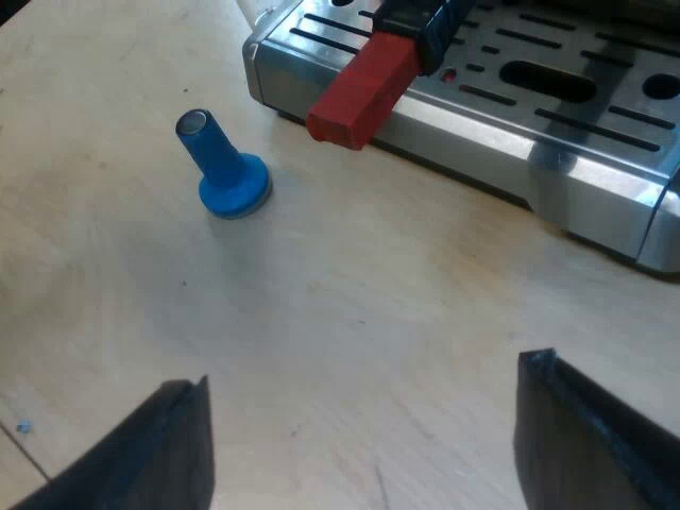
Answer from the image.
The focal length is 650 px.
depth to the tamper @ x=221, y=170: 427 millimetres
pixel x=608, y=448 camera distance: 83 millimetres
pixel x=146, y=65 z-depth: 575 millimetres
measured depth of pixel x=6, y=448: 397 millimetres
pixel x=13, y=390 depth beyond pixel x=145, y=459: 338 millimetres
